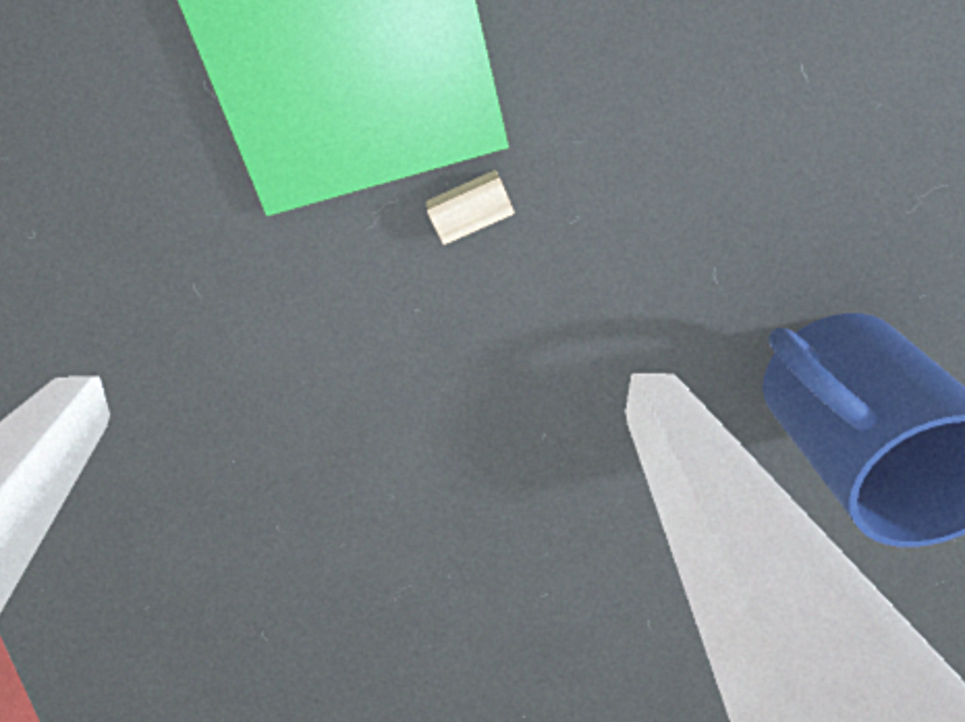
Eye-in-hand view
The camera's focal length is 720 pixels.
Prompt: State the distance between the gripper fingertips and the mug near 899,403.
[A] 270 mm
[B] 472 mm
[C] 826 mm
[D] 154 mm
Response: A

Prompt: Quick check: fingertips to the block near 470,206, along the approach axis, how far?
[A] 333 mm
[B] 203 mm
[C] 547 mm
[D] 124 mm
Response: B

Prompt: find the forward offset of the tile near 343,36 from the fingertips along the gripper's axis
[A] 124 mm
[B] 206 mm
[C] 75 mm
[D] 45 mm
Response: B

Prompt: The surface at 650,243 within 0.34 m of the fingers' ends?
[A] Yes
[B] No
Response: A

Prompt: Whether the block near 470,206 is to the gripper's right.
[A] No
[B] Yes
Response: B

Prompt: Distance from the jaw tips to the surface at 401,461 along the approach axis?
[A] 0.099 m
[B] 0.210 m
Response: B

